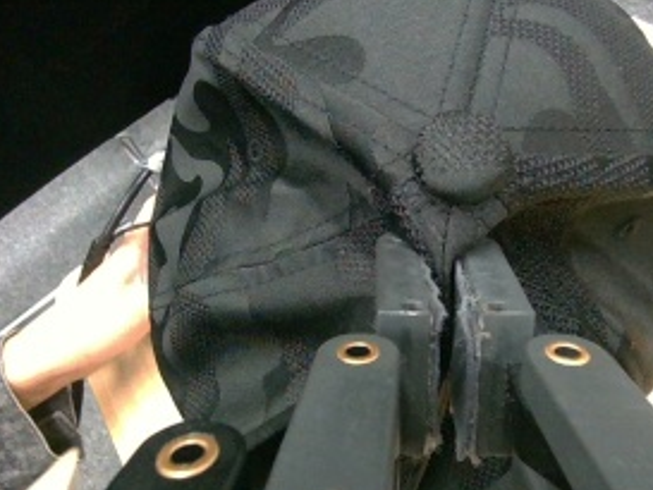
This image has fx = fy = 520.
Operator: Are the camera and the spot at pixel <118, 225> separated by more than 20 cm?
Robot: yes
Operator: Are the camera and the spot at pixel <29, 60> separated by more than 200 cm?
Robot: no
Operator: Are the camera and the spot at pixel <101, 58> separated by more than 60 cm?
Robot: yes
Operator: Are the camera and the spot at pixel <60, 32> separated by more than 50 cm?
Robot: yes
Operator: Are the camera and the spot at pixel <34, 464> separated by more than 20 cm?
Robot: yes
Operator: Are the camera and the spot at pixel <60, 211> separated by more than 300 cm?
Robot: no
